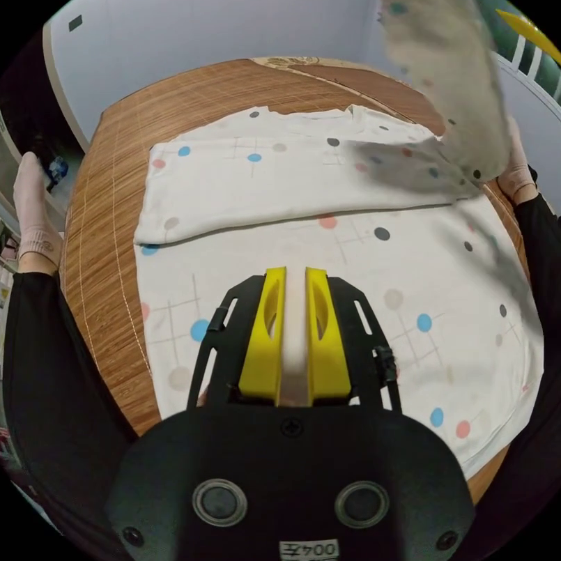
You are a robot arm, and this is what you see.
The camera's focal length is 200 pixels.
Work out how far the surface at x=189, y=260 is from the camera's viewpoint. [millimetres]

~223 mm

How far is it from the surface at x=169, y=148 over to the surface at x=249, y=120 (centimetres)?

~18.7 cm

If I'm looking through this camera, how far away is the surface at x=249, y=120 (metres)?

~0.350 m

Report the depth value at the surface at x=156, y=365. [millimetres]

~175 mm

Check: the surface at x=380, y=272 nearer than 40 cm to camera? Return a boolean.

True

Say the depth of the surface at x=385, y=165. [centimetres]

~29.1 cm

